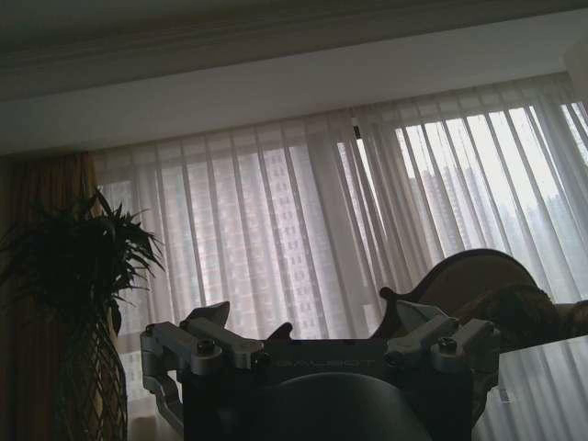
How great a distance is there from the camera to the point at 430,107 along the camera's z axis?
9.303 feet

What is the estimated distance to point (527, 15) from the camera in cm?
196.9

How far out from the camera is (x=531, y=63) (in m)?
2.473

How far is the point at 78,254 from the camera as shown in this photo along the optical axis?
1649 mm

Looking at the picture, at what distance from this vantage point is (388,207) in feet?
8.666

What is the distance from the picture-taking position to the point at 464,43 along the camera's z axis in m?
2.097

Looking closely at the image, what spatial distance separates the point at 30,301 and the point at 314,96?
88.25 inches

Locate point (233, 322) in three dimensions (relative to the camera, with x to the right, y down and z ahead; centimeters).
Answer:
(-41.2, 63.9, 237.9)

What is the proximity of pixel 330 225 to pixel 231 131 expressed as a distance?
1026 mm

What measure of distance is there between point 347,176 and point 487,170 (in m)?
1.067

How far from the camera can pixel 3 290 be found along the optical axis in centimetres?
223.8

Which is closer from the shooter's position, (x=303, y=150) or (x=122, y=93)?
(x=122, y=93)

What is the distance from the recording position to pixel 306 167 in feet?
8.762

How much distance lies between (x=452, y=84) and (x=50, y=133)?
267.9 cm

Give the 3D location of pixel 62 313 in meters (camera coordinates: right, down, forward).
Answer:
(-1.081, 0.410, 1.656)

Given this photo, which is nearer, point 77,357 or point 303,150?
point 77,357

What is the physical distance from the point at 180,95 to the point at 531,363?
2063mm

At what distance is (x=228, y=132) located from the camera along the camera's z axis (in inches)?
106.76

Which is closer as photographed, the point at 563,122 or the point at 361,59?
the point at 361,59

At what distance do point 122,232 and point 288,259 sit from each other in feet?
3.606

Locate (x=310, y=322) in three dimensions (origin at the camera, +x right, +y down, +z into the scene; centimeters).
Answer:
(9.9, 65.0, 242.3)
